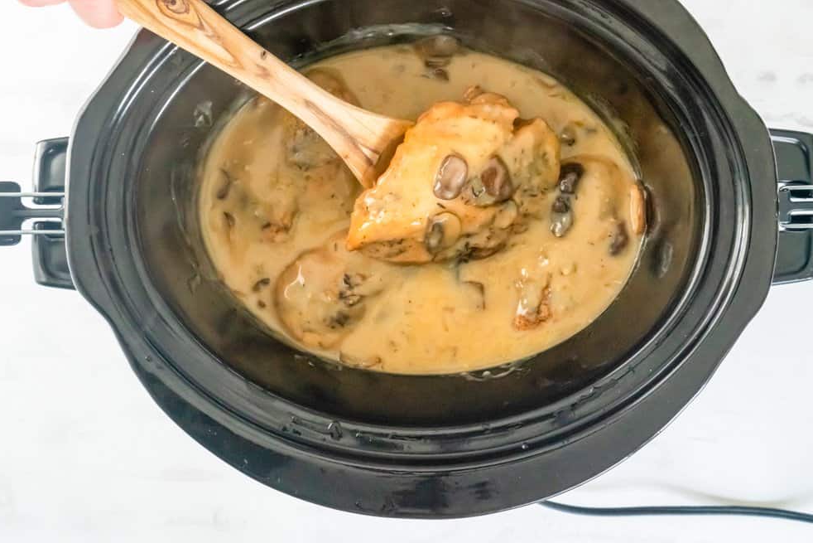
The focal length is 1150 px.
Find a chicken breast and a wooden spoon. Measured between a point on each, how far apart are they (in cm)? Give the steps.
Chicken breast: at (458, 183), depth ≈ 50.9 cm
Wooden spoon: at (249, 64), depth ≈ 49.6 cm
Gap in the image plane ≈ 10.4 cm
Depth gap = 50.9 − 49.6 = 1.3 cm
Distance = √(gap in the image plane² + depth gap²) = √(10.4² + 1.3²) = 10.5 cm
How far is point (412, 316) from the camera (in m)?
0.56
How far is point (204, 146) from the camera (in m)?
0.56
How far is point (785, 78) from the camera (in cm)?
59.6
